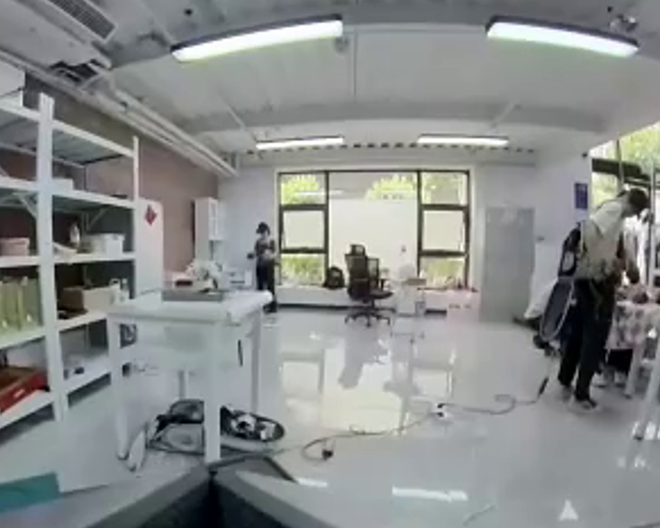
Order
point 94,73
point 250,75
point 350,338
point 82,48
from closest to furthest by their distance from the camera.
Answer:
1. point 82,48
2. point 94,73
3. point 250,75
4. point 350,338

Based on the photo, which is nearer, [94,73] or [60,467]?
[60,467]

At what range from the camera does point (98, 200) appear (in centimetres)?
196.5

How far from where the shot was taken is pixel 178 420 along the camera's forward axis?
1.587 metres

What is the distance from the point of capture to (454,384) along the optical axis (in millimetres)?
2694

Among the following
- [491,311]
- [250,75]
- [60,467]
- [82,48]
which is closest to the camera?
[60,467]

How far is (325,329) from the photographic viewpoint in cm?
441.3

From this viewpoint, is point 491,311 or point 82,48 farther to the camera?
point 491,311

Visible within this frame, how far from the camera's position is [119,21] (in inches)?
79.02

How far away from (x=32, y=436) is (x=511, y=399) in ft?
10.314

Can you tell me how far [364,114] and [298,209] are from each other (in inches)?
76.53

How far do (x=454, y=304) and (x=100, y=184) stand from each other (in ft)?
16.836

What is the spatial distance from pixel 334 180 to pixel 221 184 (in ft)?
6.028

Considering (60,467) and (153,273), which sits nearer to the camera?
(60,467)

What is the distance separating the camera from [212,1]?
6.752ft

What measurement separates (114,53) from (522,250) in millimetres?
5705

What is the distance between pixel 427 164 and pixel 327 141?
182.9 centimetres

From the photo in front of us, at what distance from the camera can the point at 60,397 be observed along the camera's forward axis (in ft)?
4.799

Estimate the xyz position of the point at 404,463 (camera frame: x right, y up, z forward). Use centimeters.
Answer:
(41.7, -95.9, 157.5)

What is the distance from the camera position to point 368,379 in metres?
2.724

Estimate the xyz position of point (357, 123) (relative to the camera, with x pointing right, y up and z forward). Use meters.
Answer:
(0.387, 1.732, 4.266)

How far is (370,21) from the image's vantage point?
2272mm

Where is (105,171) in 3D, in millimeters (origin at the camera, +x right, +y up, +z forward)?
(-2039, 949, 2697)
